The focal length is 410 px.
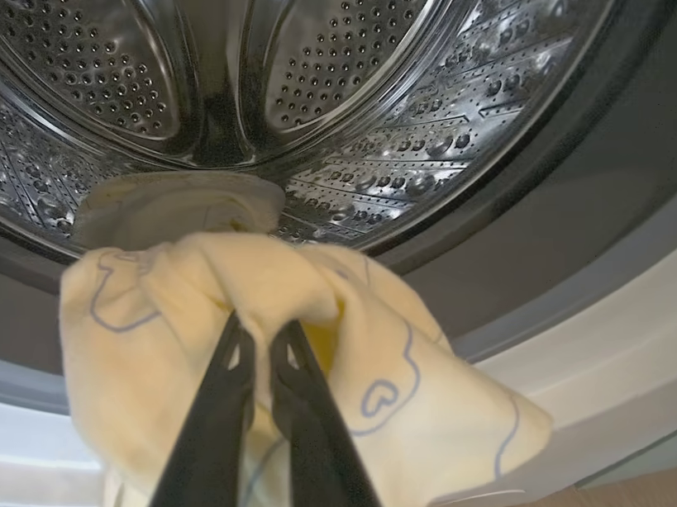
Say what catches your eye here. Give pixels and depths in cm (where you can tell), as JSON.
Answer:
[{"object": "pale yellow garment", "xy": [369, 350], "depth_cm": 9.6}, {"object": "steel drum", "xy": [69, 73]}, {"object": "washing machine", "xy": [647, 304], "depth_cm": 19.4}]

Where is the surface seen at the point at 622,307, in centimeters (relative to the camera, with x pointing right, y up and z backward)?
(12.1, -2.4, -19.4)

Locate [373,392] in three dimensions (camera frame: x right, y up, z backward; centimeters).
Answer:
(0.8, -3.2, -9.6)

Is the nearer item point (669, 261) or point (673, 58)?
point (673, 58)

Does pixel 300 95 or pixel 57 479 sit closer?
pixel 57 479

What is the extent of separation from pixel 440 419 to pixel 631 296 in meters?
0.131

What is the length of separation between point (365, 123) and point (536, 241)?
274 millimetres

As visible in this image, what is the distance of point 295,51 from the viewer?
0.396 metres

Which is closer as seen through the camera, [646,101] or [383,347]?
[383,347]

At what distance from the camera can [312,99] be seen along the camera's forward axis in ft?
1.373

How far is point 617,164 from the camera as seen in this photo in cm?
14.8

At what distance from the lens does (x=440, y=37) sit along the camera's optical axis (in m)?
0.378

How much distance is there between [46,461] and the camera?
19.2cm

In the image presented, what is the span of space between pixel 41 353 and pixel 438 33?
392 millimetres

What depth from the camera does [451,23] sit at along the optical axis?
0.372 m

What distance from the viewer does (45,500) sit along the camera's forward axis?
0.198 meters

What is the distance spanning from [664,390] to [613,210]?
5.23 inches

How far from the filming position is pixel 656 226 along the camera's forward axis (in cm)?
14.6
